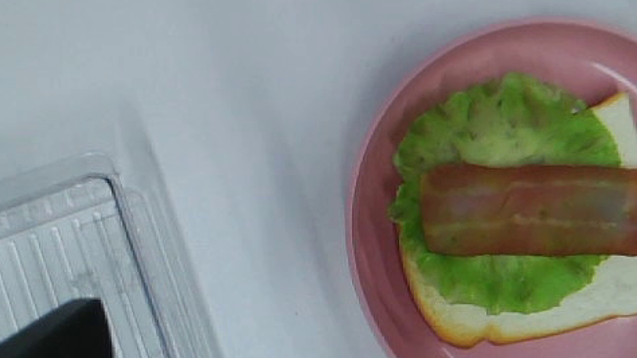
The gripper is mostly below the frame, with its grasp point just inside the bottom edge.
<question>For alignment with the bread slice near (625, 284), would you move the gripper left or right?</question>
<answer>right</answer>
<question>find the forward offset of the bread slice near (625, 284) from the fingertips along the gripper's axis
Give it in centimetres. Round it.</question>
<answer>19 cm</answer>
